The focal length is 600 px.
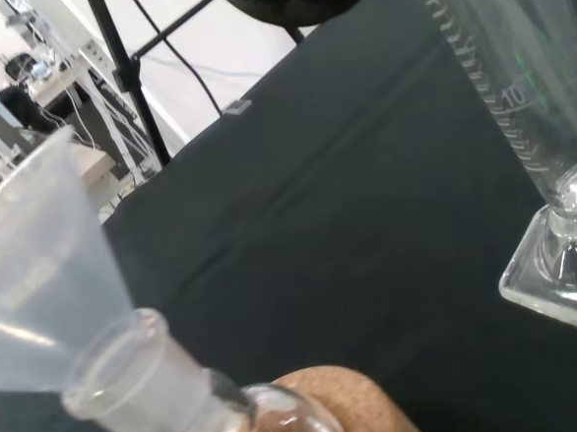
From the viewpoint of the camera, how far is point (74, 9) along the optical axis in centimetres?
229.4

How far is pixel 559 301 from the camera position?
0.18 metres

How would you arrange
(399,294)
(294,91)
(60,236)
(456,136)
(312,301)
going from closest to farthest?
(60,236) → (399,294) → (312,301) → (456,136) → (294,91)

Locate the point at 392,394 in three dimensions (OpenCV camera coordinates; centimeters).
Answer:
(3.5, 6.0, 20.5)

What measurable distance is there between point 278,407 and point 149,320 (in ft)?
0.15

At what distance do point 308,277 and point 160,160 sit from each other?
0.57 meters

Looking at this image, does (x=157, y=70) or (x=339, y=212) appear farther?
(x=157, y=70)

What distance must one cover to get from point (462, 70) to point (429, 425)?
23.1 cm

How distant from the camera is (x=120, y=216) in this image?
21.72 inches

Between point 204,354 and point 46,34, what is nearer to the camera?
point 204,354

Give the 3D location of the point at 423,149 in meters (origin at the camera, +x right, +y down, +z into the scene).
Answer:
(0.071, -0.035, 0.312)

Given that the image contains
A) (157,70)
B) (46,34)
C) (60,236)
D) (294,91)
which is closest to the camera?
(60,236)

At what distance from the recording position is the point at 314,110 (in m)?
0.45

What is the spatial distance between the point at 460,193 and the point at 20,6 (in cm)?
279.8

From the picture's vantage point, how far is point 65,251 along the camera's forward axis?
0.402 ft

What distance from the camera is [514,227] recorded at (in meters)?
0.23

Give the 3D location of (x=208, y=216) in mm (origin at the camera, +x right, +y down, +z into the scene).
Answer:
(-57, 0, 425)

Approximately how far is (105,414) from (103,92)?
3142 millimetres

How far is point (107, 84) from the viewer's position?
2.89 meters

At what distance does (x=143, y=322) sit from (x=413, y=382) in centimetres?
10.6

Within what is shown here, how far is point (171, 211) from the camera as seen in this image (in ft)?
1.57

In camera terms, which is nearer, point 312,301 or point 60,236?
point 60,236

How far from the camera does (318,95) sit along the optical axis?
470 millimetres
